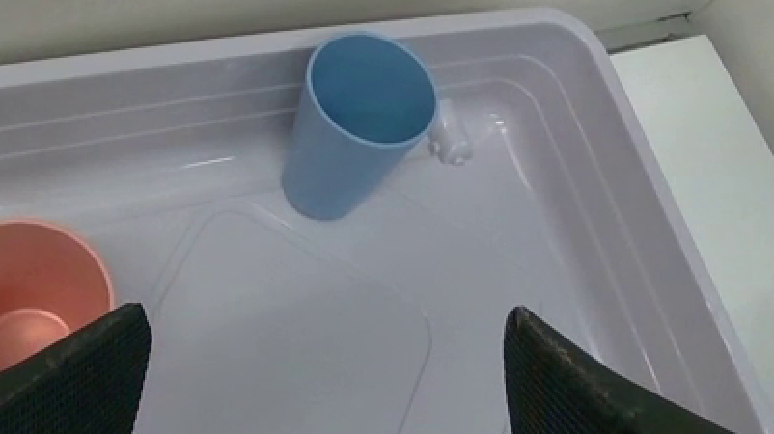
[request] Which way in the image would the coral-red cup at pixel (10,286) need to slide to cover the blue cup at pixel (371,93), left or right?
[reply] Right
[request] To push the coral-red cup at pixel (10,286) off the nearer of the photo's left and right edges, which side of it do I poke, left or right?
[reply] Right
